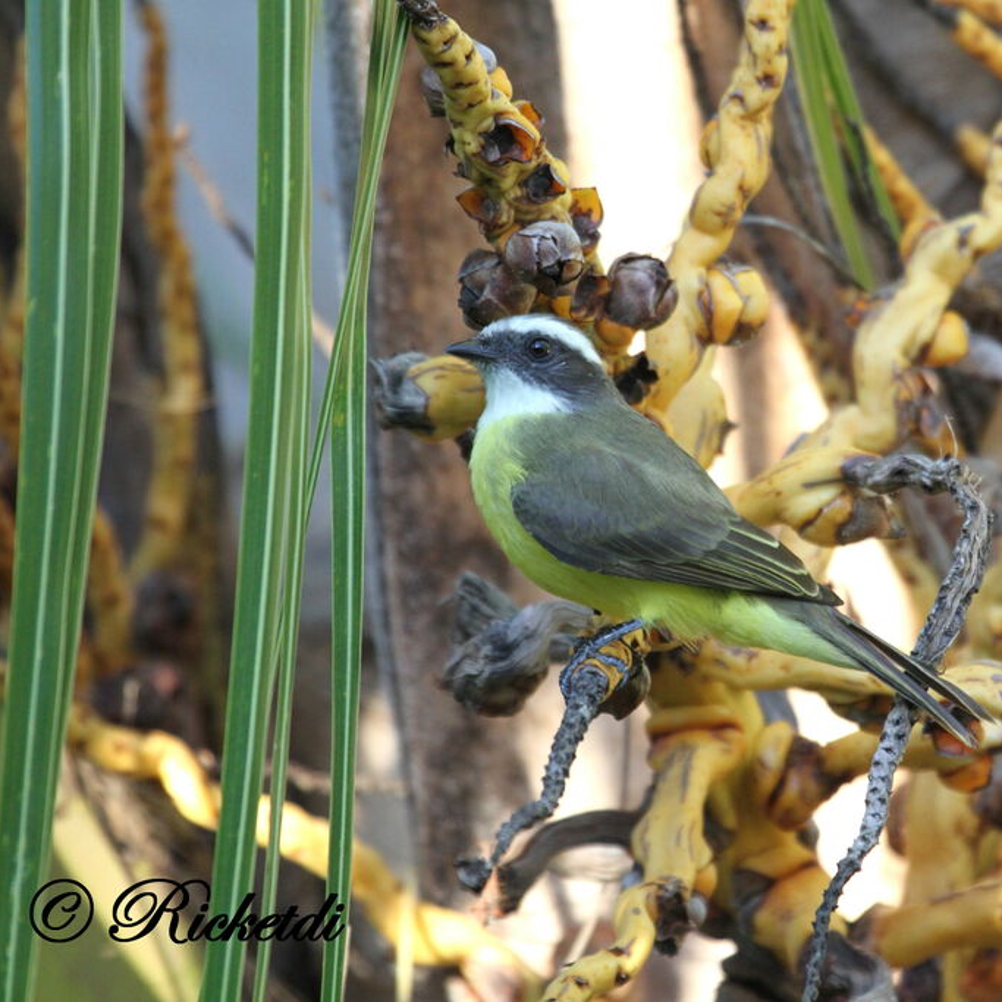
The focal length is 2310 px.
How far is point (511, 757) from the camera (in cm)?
70.0
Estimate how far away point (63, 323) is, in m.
0.36
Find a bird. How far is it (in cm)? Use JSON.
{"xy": [644, 517], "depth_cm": 54.3}
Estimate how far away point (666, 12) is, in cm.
66.1
